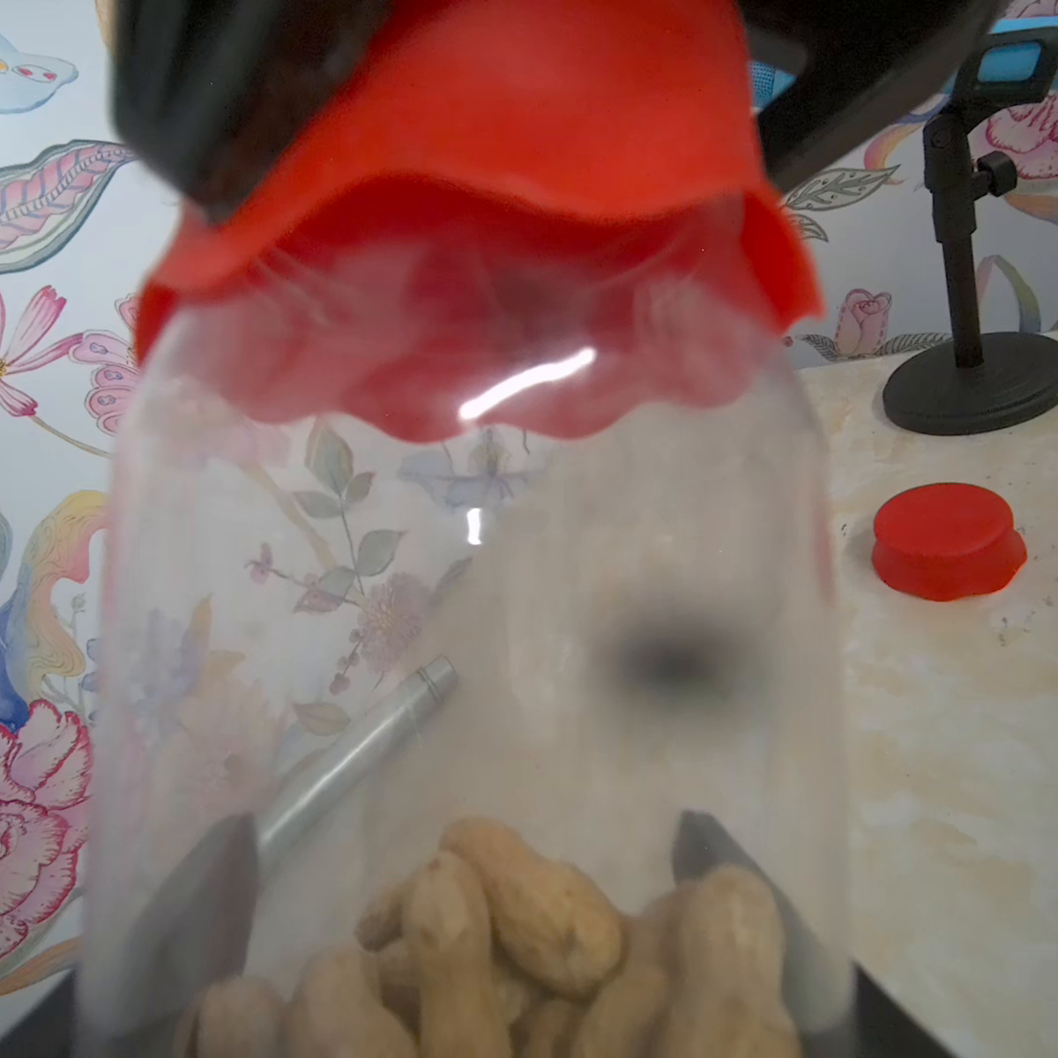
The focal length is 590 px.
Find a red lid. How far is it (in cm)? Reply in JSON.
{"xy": [950, 545], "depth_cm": 33.6}
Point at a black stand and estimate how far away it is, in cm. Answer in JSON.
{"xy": [980, 383], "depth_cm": 43.9}
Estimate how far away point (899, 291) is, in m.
0.583
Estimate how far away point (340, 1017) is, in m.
0.080
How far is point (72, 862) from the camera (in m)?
0.387
